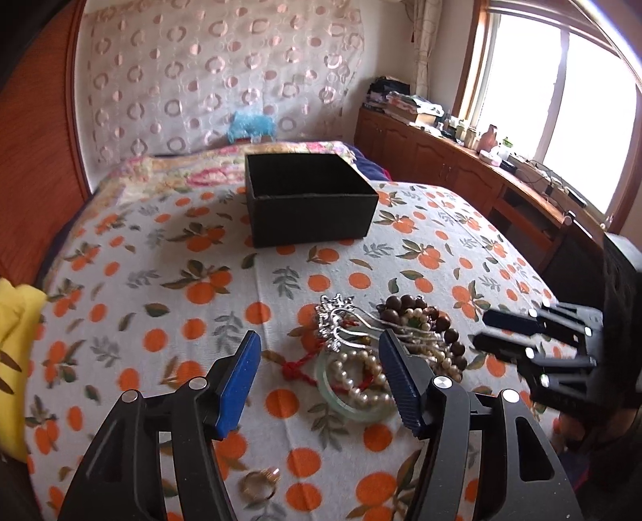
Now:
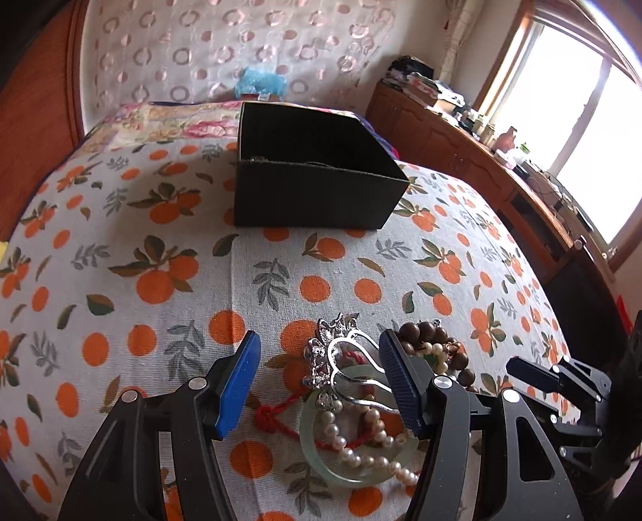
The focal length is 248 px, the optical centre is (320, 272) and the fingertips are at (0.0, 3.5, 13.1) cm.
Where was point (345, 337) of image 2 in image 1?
[343, 308]
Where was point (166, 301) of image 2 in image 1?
[210, 301]
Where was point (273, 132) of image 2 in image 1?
[274, 175]
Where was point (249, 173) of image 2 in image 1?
[260, 209]
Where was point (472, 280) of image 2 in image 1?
[452, 265]
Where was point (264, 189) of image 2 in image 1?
[272, 218]
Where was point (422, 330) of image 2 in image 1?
[403, 300]
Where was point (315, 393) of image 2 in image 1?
[325, 349]
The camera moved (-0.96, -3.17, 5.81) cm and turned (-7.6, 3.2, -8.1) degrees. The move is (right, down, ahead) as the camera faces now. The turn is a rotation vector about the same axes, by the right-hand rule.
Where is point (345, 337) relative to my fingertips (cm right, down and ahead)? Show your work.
In image 1: (343, 308)
Lens distortion: small
Corrected for the turn = (343, 308) rotated by (7.6, -3.2, 8.1) degrees = (326, 277)
Parallax in y = 277 - 337 = -60 px
Pixels from centre = 277 - 272 = 5 px
Depth = (focal length * move down - pixels from centre * move ahead) / parallax = (248 * (-3.17) - 5 * 5.81) / (-60) = (-786.16 - 29.05) / (-60) = -815.21 / (-60) = 13.6 cm
Right of the camera = (x - centre x) * depth / focal length = (345 - 320) * 13.6 / 248 = 1.4 cm
Down from the camera = (y - centre y) * depth / focal length = (337 - 272) * 13.6 / 248 = 3.6 cm
Offset = (right, down, depth) - fingertips = (1.4, 3.6, 13.6) - (0.0, 3.5, 13.1) = (1.4, 0.1, 0.5) cm
Would the fingertips close on that exact spot? yes
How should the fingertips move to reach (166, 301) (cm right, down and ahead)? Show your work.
In image 1: (210, 301)
Lens distortion: large, but it mostly cancels out here
Corrected for the turn = (210, 301) rotated by (7.6, -3.2, 8.1) degrees = (193, 251)
Parallax in y = 251 - 301 = -50 px
Pixels from centre = 251 - 272 = -21 px
Depth = (focal length * move down - pixels from centre * move ahead) / parallax = (248 * (-3.17) - (-21) * 5.81) / (-50) = (-786.16 - (-122.01)) / (-50) = -664.15 / (-50) = 13.3 cm
Right of the camera: about -9.7 cm
Down from the camera: about 1.8 cm
Offset = (right, down, depth) - fingertips = (-9.7, 1.8, 13.3) - (0.0, 3.5, 13.1) = (-9.7, -1.7, 0.2) cm
Would the fingertips close on that exact spot? no
